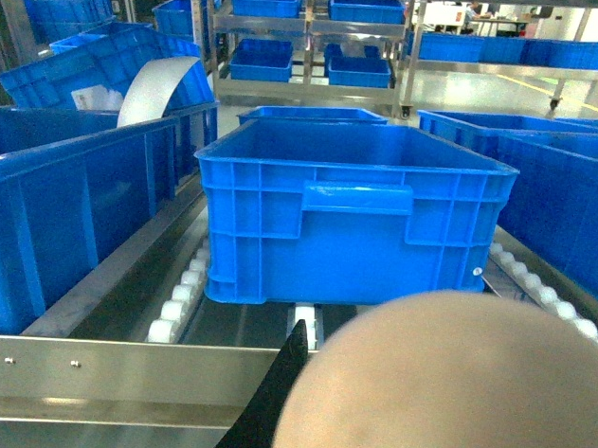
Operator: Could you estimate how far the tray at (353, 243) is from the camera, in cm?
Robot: I'd say 38.1 centimetres.
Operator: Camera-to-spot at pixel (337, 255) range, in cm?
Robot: Looks like 38.5 centimetres.
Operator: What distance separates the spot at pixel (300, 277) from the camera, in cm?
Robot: About 39.2 centimetres.
